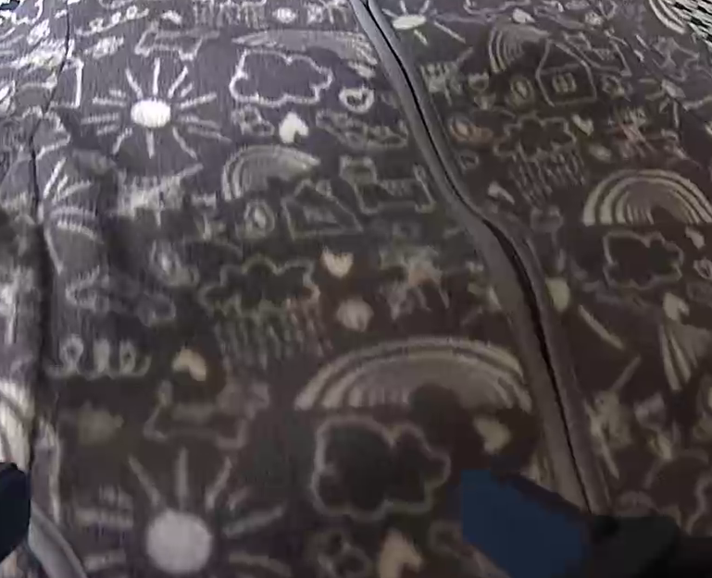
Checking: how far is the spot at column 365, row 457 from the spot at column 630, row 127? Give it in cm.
23.0
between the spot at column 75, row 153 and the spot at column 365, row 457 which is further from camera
spot at column 75, row 153
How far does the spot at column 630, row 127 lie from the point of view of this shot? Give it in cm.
31.6
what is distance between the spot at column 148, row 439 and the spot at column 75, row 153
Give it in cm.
12.0
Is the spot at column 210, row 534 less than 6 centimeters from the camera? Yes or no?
No.
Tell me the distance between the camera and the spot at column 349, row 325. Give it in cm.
21.9
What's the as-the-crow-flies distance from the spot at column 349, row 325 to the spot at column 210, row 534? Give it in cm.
8.6
